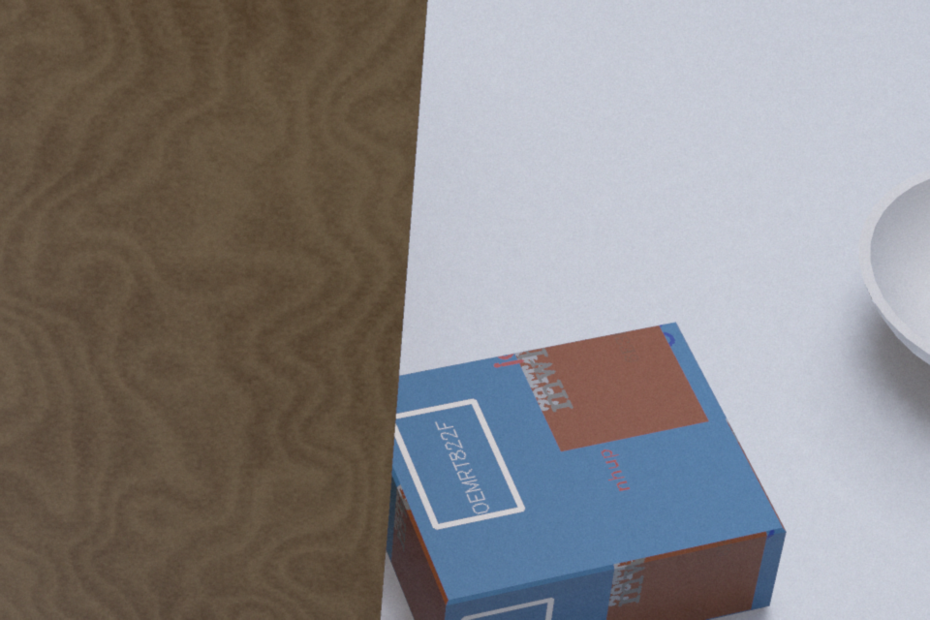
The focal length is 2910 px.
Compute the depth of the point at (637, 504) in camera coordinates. In camera coordinates, the point at (637, 504) has a depth of 26.5 in.
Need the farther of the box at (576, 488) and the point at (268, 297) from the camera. Between the box at (576, 488) and the point at (268, 297), the one lying at greater depth is the box at (576, 488).
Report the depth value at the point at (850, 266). The depth of the point at (850, 266) is 30.6 in.
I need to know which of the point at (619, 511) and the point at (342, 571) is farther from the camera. Out of the point at (619, 511) and the point at (342, 571), the one further from the camera is the point at (619, 511).
